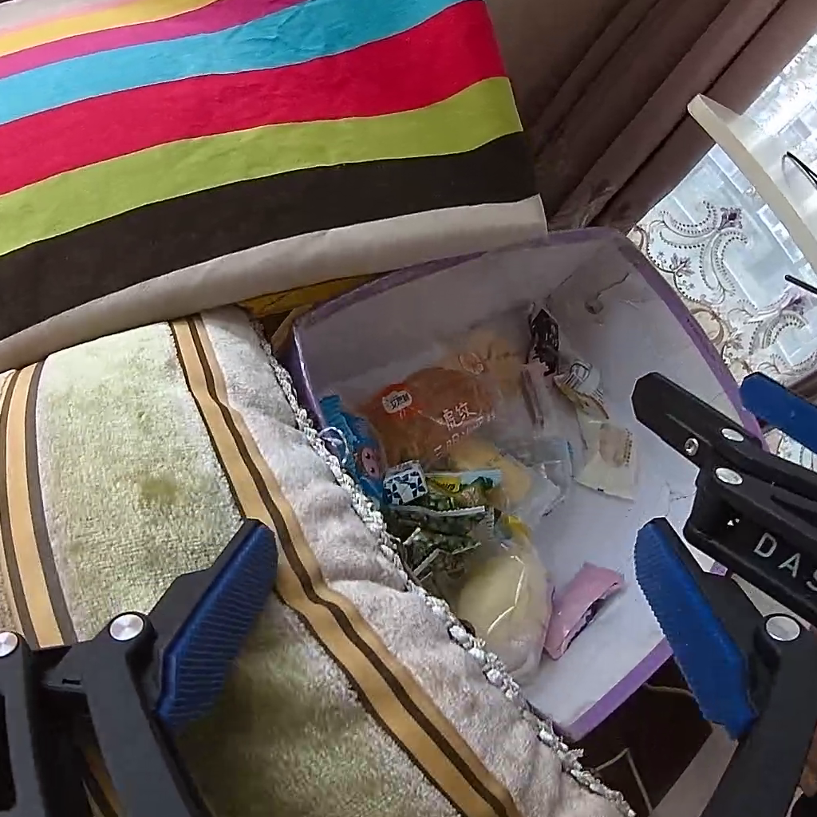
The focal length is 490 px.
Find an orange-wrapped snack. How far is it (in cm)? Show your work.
Pixel: (436, 407)
Edges: (410, 375), (448, 446)
Apparent size = √((448 - 410)² + (446 - 375)²) = 81 px
Real size ≈ 5.3 cm
Depth = focal length × real size / apparent size = 490 × 5.3 / 81 = 32.1 cm
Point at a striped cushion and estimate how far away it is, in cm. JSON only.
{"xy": [361, 759], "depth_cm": 8.0}
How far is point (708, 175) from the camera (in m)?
0.925
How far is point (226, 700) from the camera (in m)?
0.077
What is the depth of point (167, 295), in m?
0.169
